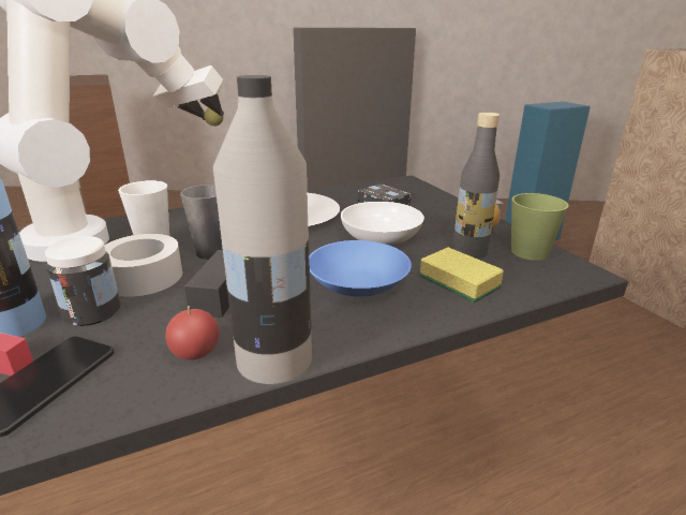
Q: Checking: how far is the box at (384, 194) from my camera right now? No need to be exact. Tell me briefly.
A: The depth of the box at (384, 194) is 100 centimeters.
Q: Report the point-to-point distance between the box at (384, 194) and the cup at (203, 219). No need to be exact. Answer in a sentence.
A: The distance separating the box at (384, 194) and the cup at (203, 219) is roughly 41 centimeters.
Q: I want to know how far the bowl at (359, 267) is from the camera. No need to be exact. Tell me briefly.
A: The camera depth at the bowl at (359, 267) is 75 centimeters.
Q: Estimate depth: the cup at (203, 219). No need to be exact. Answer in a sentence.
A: Looking through the camera, the cup at (203, 219) is about 74 centimeters away.
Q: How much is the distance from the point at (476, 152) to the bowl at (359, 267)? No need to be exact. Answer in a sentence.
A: Going straight from the point at (476, 152) to the bowl at (359, 267) covers 25 centimeters.
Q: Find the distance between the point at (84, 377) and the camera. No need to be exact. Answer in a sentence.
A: Looking through the camera, the point at (84, 377) is about 52 centimeters away.
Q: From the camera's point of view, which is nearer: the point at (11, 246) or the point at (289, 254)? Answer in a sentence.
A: For the point at (11, 246) versus the point at (289, 254), closer to the camera is the point at (289, 254).
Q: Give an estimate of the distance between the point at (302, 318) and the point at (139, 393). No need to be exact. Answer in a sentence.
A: The point at (302, 318) and the point at (139, 393) are 19 centimeters apart.
